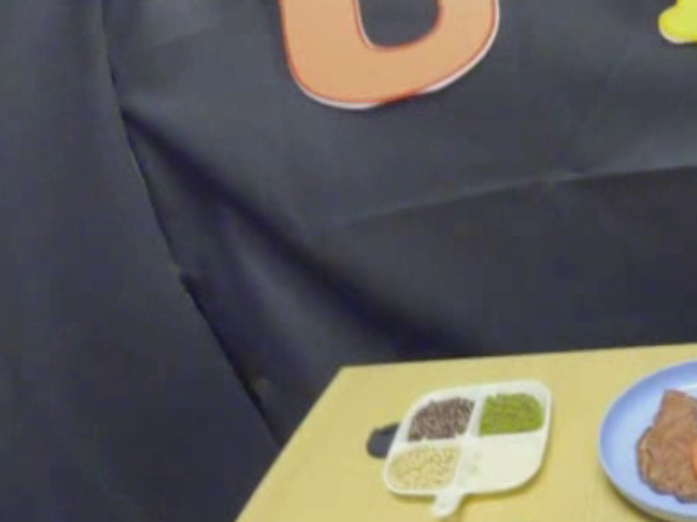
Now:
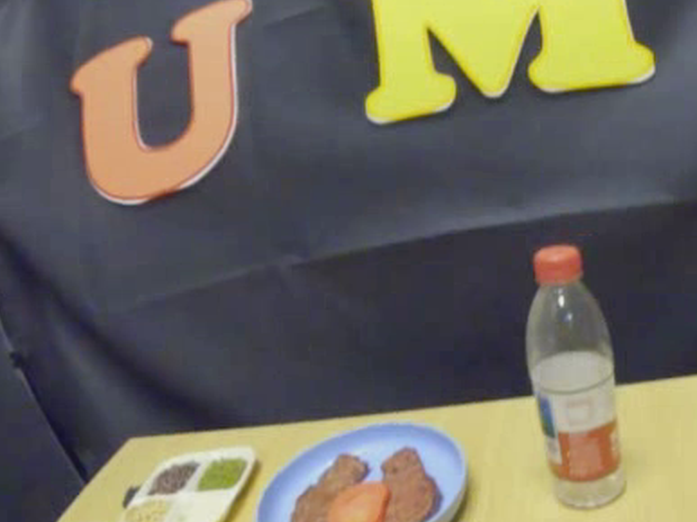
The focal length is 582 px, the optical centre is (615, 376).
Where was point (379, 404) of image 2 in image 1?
[651, 334]
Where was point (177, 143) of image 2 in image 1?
[419, 43]
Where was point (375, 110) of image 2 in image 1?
[670, 29]
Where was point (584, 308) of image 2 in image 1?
out of view
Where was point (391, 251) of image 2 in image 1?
[689, 176]
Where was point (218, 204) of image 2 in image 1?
[471, 113]
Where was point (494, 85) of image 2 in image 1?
out of view
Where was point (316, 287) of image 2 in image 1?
[598, 208]
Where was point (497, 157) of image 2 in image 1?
out of view
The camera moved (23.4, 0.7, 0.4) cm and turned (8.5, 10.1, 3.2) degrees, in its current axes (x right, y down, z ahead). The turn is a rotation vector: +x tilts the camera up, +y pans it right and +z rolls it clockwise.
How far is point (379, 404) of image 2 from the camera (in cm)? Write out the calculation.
Match in image 1: (651, 334)
Lens distortion: too large to triangulate
Depth by eye ≈ 74.1 cm
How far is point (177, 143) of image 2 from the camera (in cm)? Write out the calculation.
Match in image 1: (419, 43)
Lens distortion: too large to triangulate
Depth by eye ≈ 53.6 cm
